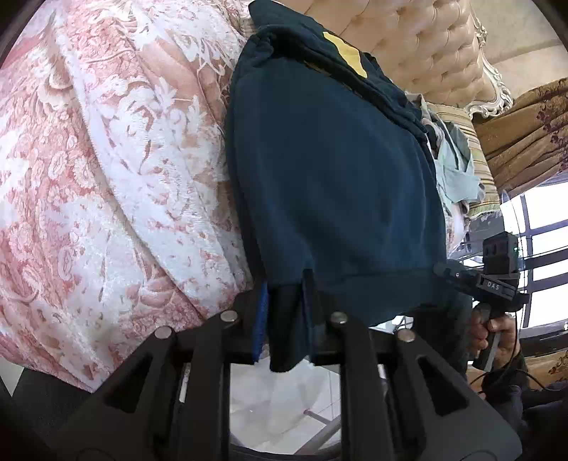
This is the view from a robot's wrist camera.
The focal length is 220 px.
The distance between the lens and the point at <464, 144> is 21.7 in.
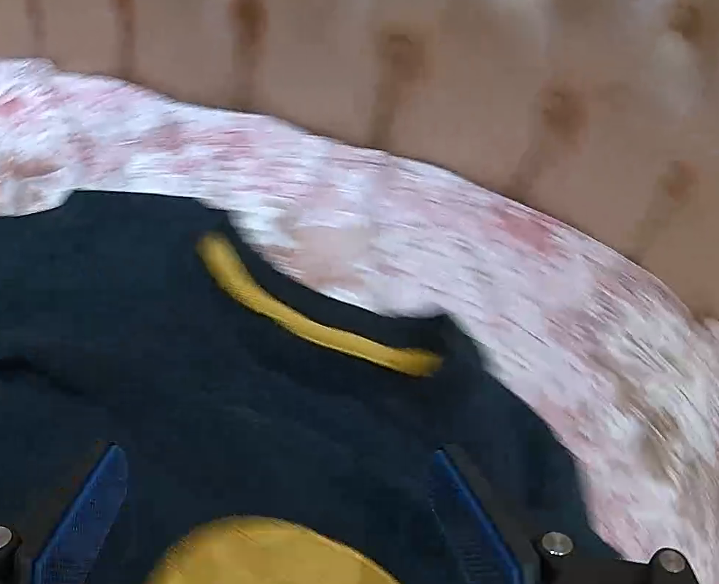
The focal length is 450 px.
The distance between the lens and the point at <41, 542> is 2.1 in.
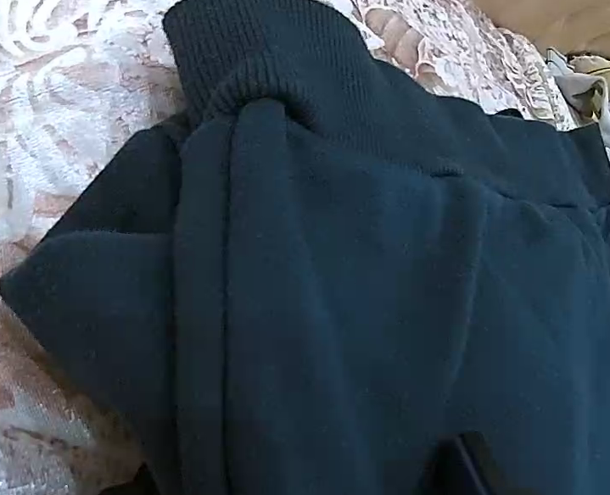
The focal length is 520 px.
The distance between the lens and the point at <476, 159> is 7.7 in.
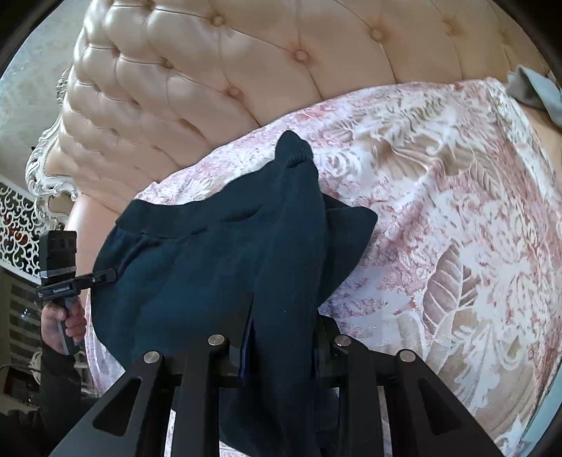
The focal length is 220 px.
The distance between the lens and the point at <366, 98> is 8.8 in.
